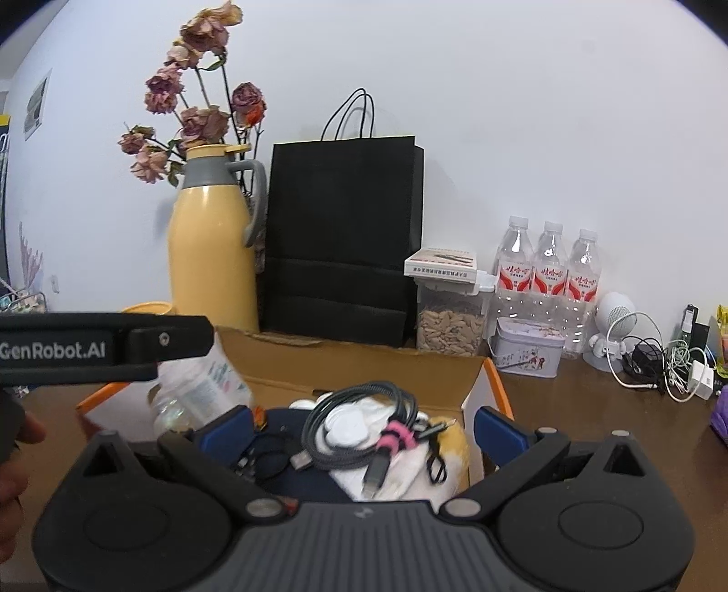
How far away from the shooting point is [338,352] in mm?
377

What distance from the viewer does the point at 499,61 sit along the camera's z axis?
42.9cm

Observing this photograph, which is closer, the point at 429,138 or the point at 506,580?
the point at 506,580

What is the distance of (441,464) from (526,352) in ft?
1.033

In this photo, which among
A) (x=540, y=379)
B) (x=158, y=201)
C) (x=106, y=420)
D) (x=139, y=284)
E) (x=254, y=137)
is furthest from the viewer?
(x=139, y=284)

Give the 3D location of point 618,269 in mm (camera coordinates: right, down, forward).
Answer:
(464, -108, 485)

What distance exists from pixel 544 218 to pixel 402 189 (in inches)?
10.39

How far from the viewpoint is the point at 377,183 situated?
1.538 feet

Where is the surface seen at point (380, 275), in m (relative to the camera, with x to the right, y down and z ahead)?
(0.023, -0.080, 0.509)

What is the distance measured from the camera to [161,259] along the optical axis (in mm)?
798

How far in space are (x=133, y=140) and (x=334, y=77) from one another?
0.433 m

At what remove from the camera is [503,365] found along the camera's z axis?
0.470 metres

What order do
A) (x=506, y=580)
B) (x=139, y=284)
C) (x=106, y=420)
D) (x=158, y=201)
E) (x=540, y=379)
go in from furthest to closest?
(x=139, y=284) → (x=158, y=201) → (x=540, y=379) → (x=106, y=420) → (x=506, y=580)

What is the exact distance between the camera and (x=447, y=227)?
0.568m

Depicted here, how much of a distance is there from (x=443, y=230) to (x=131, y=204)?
34.75 inches

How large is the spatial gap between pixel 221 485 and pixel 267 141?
71.1cm

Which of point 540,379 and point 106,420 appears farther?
point 540,379

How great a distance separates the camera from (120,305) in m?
0.924

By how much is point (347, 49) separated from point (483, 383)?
2.113 ft

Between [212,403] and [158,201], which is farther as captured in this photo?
[158,201]

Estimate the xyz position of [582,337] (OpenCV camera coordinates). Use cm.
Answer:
(39.0, 1.6, 51.7)

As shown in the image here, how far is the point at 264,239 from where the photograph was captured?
1.849 ft

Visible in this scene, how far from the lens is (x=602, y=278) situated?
0.500 m
